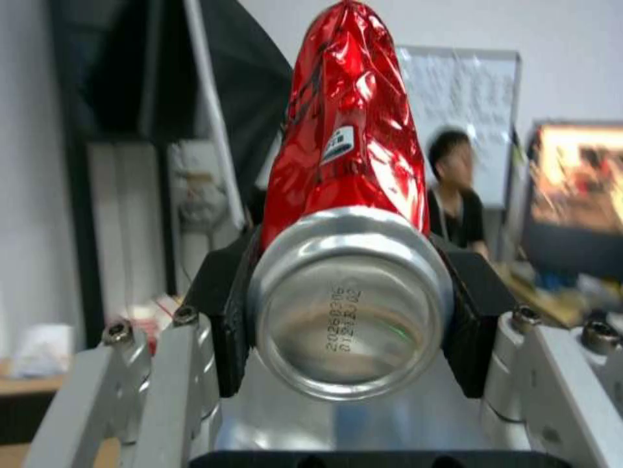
Along the camera's viewing axis, point (x=551, y=90) is 2.4 m out.
By my estimate, point (x=574, y=80) is 2.4 m from the camera.
By my estimate, point (x=31, y=322) is 0.7 m from the camera.
